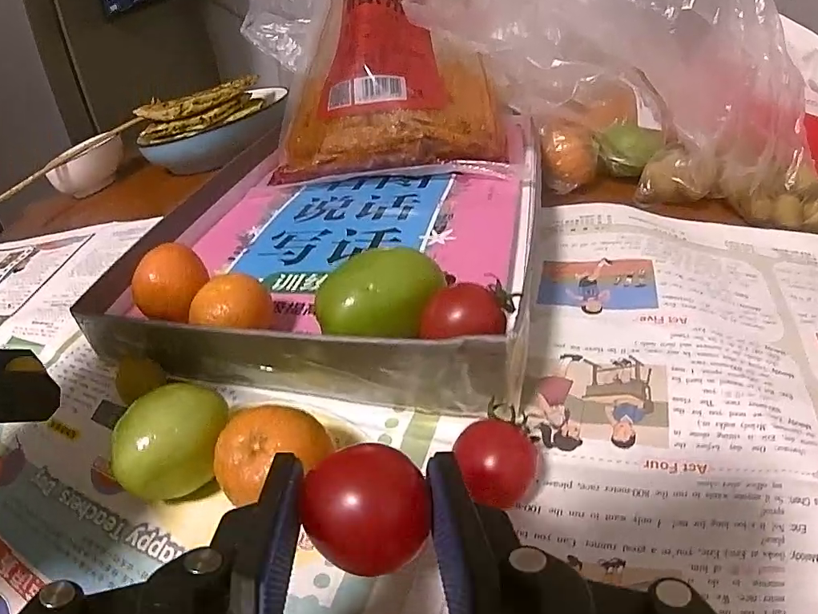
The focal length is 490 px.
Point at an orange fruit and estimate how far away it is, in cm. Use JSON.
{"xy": [259, 432], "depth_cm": 15.3}
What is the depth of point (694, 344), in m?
0.18
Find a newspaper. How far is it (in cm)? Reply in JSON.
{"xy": [722, 425], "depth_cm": 15.2}
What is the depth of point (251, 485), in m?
0.15
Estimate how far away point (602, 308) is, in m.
0.22
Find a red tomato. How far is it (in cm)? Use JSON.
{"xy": [365, 501], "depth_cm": 10.3}
